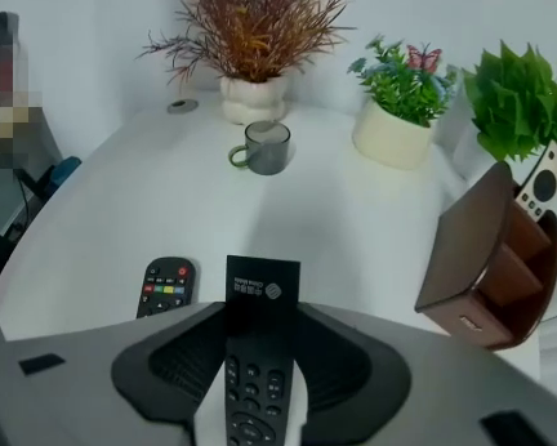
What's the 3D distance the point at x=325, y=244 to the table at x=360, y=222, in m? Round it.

Approximately 0.06 meters

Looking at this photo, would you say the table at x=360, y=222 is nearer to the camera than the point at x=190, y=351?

No

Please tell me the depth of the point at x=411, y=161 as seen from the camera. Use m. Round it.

Approximately 0.29 meters

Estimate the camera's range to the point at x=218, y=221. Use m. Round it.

Approximately 0.21 meters

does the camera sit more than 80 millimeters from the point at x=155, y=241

Yes

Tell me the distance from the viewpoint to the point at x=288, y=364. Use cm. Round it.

Approximately 10 centimeters

